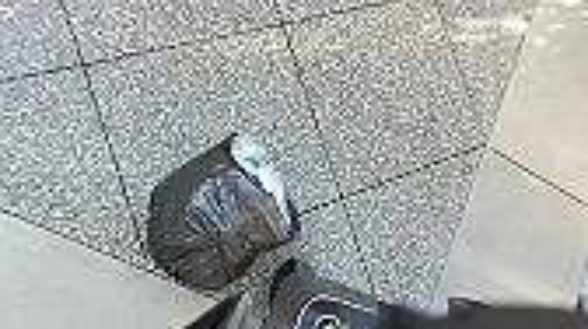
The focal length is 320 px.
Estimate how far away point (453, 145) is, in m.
1.095
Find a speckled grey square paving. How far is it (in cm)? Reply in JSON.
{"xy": [61, 190], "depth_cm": 76.4}
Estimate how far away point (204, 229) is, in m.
0.695
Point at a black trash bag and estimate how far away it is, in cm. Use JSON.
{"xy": [222, 218], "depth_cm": 70.1}
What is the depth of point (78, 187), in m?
0.775
